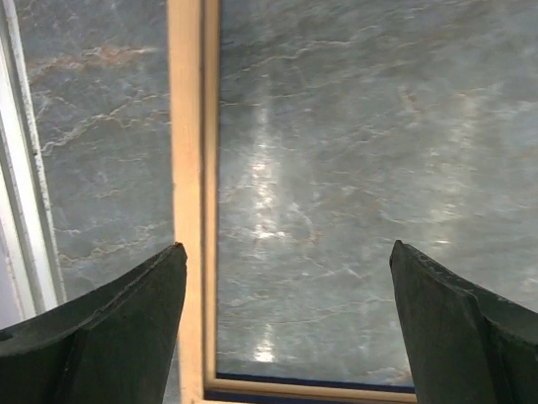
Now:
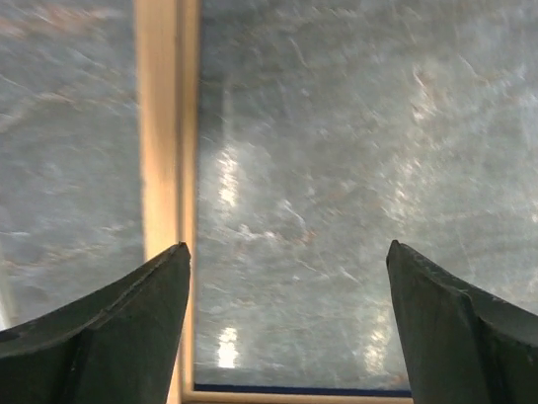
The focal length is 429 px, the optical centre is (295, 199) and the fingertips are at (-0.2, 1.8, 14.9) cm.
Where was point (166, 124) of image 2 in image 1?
[192, 138]
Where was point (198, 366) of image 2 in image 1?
[220, 356]
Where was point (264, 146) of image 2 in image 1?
[274, 156]
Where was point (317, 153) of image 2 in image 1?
[320, 162]
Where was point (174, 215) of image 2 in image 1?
[198, 216]
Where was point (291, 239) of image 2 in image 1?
[300, 238]
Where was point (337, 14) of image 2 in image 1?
[332, 44]
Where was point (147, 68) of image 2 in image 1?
[177, 92]
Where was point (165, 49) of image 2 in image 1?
[191, 77]
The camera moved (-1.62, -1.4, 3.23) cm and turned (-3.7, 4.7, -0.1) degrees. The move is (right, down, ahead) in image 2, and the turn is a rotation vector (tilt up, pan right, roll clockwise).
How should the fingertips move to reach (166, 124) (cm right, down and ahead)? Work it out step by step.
In image 1: (192, 138)
Lens distortion: small
Corrected for the turn = (192, 138) rotated by (3.7, -4.7, 0.1) degrees = (153, 107)
Parallax in y = 107 - 124 = -17 px
Pixels from centre = 107 - 199 = -92 px
Depth = (focal length × move down - pixels from centre × move ahead) / parallax = (429 × (-1.4) - (-92) × 3.23) / (-17) = (-600.6 - (-297.16)) / (-17) = -303.44 / (-17) = 17.8 cm
Right of the camera = (x - centre x) × depth / focal length = (166 - 295) × 17.8 / 429 = -5.4 cm
Down from the camera = (y - centre y) × depth / focal length = (124 - 199) × 17.8 / 429 = -3.1 cm
From the fingertips = (right, down, depth) - fingertips = (-5.4, -3.1, 17.8) - (-0.2, 1.8, 14.9) = (-5.2, -4.9, 2.9) cm
Would closing now pinch that exact spot? no
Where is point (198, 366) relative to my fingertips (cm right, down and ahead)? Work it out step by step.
In image 1: (220, 356)
Lens distortion: small
Corrected for the turn = (220, 356) rotated by (3.7, -4.7, 0.1) degrees = (185, 328)
Parallax in y = 328 - 366 = -38 px
Pixels from centre = 328 - 199 = 129 px
Depth = (focal length × move down - pixels from centre × move ahead) / parallax = (429 × (-1.4) - 129 × 3.23) / (-38) = (-600.6 - 416.67) / (-38) = -1017.27 / (-38) = 26.8 cm
Right of the camera = (x - centre x) × depth / focal length = (198 - 295) × 26.8 / 429 = -6.1 cm
Down from the camera = (y - centre y) × depth / focal length = (366 - 199) × 26.8 / 429 = 10.4 cm
From the fingertips = (right, down, depth) - fingertips = (-6.1, 10.4, 26.8) - (-0.2, 1.8, 14.9) = (-5.9, 8.6, 11.9) cm
Would closing now pinch that exact spot? no
